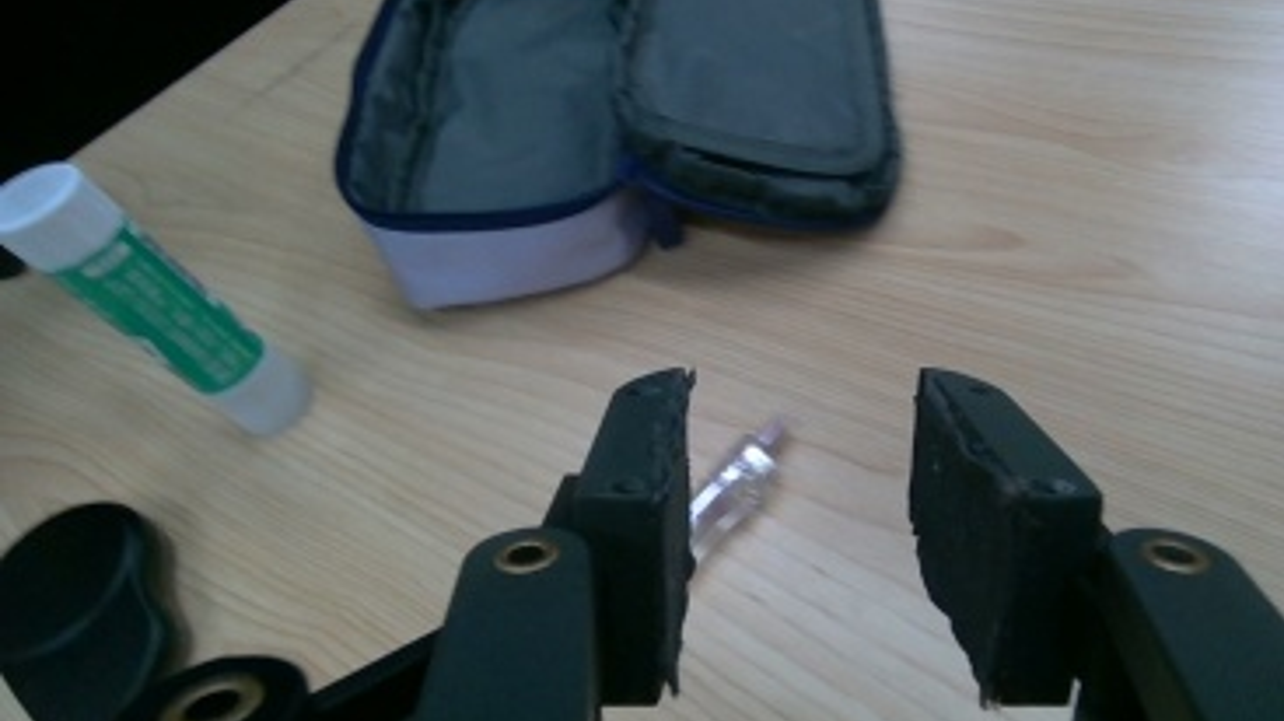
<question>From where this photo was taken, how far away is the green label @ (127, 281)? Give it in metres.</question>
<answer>The camera is 0.203 m from the green label @ (127, 281).</answer>
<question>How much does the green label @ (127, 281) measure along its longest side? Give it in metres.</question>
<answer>About 0.053 m.</answer>
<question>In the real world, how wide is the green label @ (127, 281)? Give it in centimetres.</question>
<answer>2.2 cm wide.</answer>
